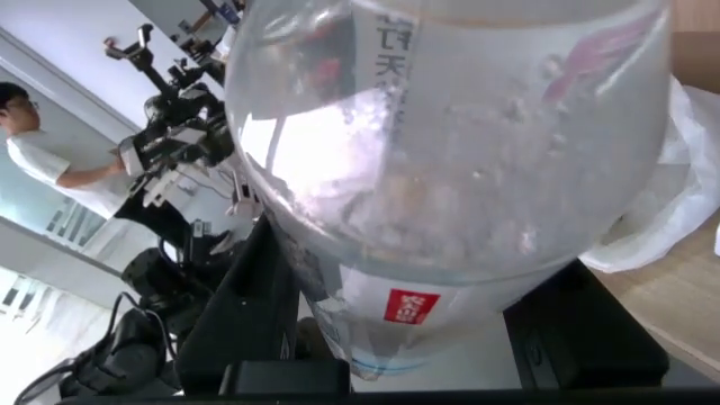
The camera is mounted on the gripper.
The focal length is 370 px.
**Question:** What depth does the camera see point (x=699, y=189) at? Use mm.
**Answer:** About 452mm.

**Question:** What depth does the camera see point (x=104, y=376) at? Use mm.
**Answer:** About 540mm.

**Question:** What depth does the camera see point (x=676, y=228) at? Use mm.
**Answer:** About 436mm.

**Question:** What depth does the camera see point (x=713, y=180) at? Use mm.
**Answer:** About 438mm.

